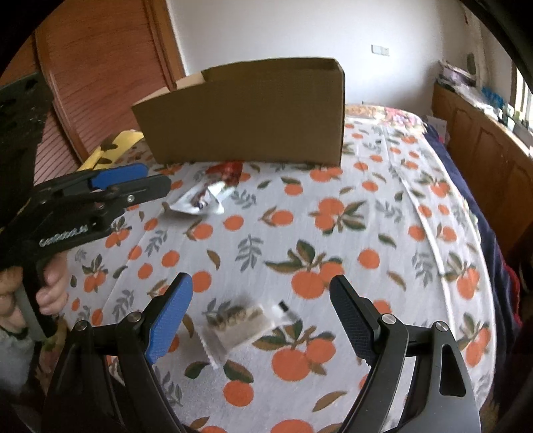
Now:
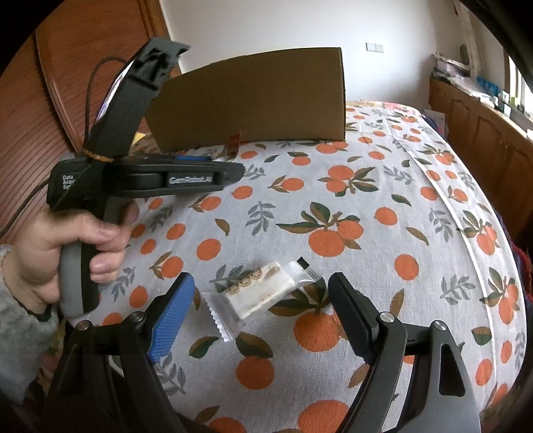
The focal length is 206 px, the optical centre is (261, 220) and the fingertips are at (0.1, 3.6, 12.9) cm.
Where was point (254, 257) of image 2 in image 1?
[241, 293]
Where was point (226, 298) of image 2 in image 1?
[215, 333]
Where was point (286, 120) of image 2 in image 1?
[282, 143]
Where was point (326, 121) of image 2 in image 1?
[322, 145]
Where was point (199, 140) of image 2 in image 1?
[194, 155]
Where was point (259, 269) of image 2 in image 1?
[244, 310]
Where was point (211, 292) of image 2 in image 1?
[202, 326]
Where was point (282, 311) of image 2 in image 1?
[263, 345]
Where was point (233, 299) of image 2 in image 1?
[221, 335]
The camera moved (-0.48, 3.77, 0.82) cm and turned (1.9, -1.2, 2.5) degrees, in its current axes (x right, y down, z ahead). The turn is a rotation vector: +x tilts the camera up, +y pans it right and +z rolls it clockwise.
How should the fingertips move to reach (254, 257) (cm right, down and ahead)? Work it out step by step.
Match in image 1: (241, 293)
Lens distortion: too large to triangulate
Estimated depth ≈ 14.6 cm
Right of the camera = (x - centre x) * depth / focal length = (254 - 261) * 14.6 / 206 = -0.5 cm
Down from the camera = (y - centre y) * depth / focal length = (257 - 220) * 14.6 / 206 = 2.6 cm
Offset = (right, down, depth) - fingertips = (-0.5, 2.6, 14.6) - (0.1, 3.6, 12.9) = (-0.6, -1.0, 1.7) cm
Would the fingertips close on that exact spot? no
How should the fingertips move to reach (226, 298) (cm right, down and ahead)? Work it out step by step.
Match in image 1: (215, 333)
Lens distortion: too large to triangulate
Estimated depth ≈ 11.2 cm
Right of the camera ≈ -2.0 cm
Down from the camera ≈ 4.6 cm
Offset = (right, down, depth) - fingertips = (-2.0, 4.6, 11.2) - (0.1, 3.6, 12.9) = (-2.1, 1.0, -1.7) cm
Would the fingertips close on that exact spot? maybe
